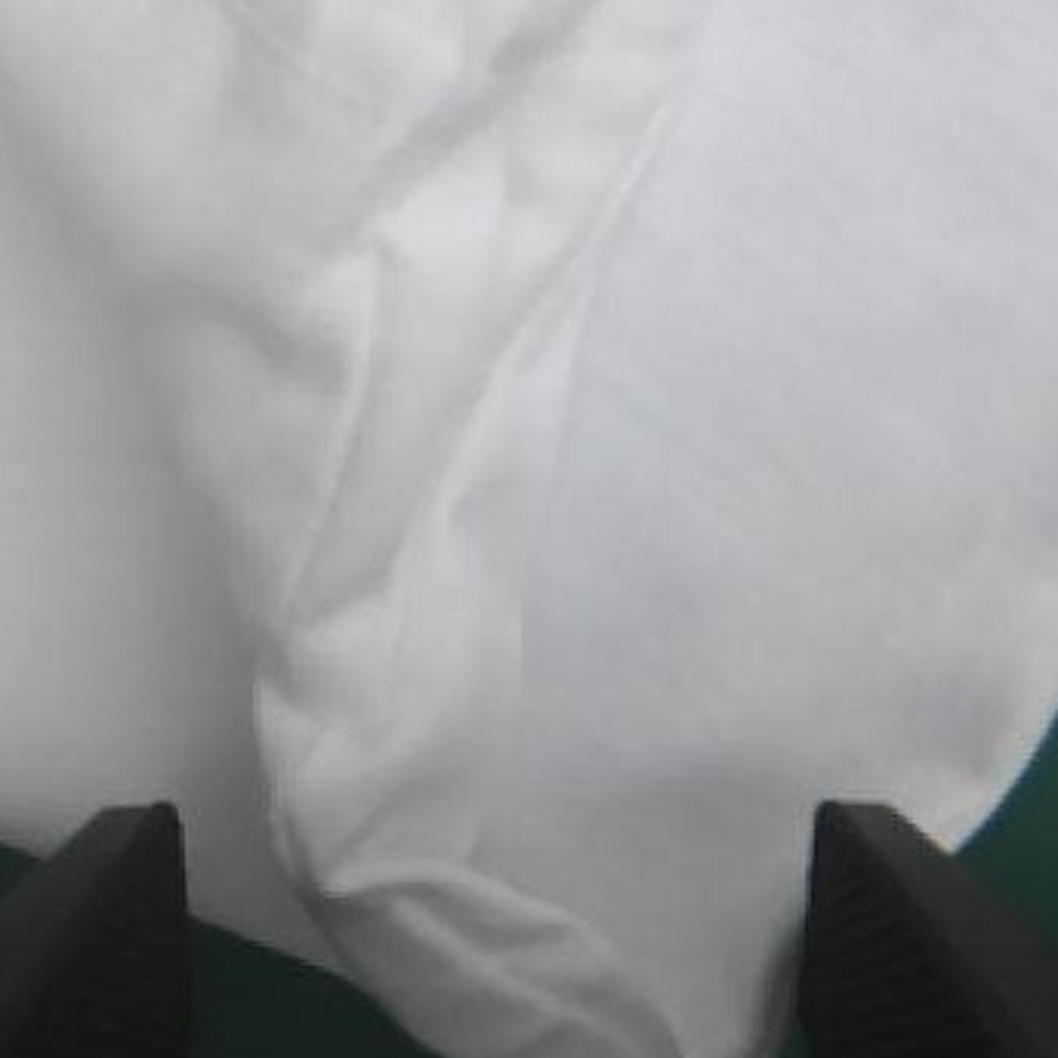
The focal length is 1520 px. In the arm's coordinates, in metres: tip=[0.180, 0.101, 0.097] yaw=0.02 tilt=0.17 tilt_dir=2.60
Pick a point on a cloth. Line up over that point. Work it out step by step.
Cloth: pixel (23, 254)
Spot straight below the gripper: (511, 812)
Gap right in the image ≈ -0.044 m
Gap up in the image ≈ 0.049 m
Image right, in the arm's axes = (cos(yaw), sin(yaw)) = (cos(0.02), sin(0.02)) = (1.000, 0.020)
Image up, in the arm's axes = (-sin(yaw), cos(yaw)) = (-0.020, 1.000)
Move = gap right × image right + gap up × image up = -0.044 × (1.000, 0.020) + 0.049 × (-0.020, 1.000) = (-0.045, 0.048) m
Goal = tip + move = (0.180, 0.101) + (-0.045, 0.048) = (0.135, 0.149) m
Length of the move = √((-0.045)² + 0.048²) = 0.066 m
Already lined up (within 0.02 m)? 0.066 ≥ 0.02, so no
